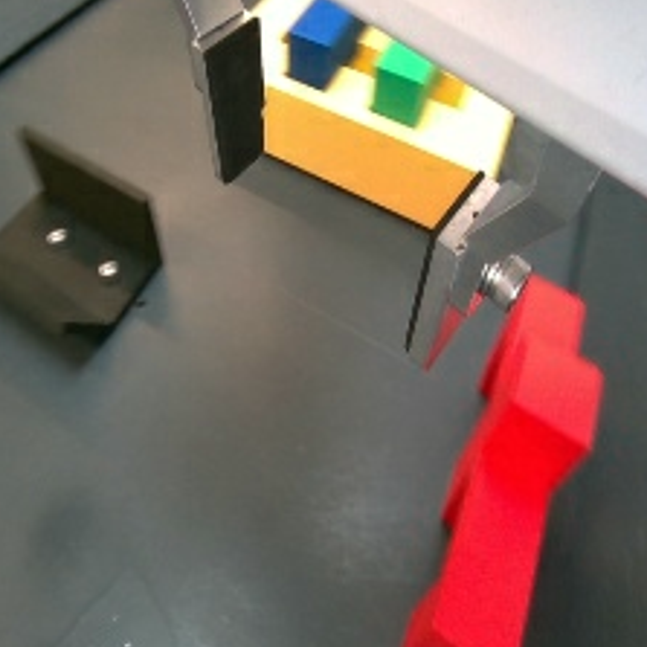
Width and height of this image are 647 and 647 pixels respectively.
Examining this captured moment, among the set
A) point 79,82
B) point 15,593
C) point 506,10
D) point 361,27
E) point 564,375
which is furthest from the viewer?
point 79,82

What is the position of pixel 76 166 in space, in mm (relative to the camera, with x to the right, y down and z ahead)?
(-171, -82, 305)

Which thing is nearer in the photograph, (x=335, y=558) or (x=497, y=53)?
(x=497, y=53)

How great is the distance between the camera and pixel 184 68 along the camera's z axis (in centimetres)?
45.0

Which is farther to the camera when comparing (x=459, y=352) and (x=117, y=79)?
(x=117, y=79)

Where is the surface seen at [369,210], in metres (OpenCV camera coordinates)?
(0.037, -0.069, 0.370)

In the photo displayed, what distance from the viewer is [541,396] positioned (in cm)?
18.1

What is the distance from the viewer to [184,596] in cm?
22.9

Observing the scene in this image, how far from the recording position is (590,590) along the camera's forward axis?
0.702 feet

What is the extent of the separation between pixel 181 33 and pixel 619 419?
18.71 inches

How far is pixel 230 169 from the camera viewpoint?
6.57 inches

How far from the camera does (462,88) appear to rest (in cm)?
37.0

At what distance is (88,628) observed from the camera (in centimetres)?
21.9

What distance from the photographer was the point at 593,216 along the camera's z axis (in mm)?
364

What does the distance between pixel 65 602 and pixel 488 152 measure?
13.13 inches

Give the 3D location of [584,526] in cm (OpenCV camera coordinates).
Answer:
(13.1, 7.7, 23.2)

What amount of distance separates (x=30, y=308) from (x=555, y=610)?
31.0cm

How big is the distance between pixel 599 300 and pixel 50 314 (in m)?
0.35

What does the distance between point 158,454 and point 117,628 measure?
0.07m

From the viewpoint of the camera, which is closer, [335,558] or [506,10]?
[506,10]

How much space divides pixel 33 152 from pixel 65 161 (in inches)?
1.51

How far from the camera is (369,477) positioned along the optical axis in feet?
0.87

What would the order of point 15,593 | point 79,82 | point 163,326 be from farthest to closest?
1. point 79,82
2. point 163,326
3. point 15,593
